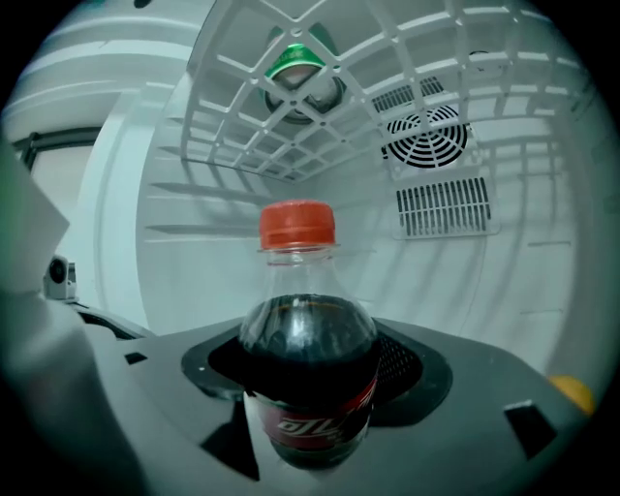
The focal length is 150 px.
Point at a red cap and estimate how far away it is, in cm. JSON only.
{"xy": [294, 223], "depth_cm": 6.7}
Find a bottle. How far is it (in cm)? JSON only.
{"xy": [308, 341], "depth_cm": 6.4}
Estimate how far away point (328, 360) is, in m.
0.06
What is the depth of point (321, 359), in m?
0.06
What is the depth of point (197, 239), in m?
0.12
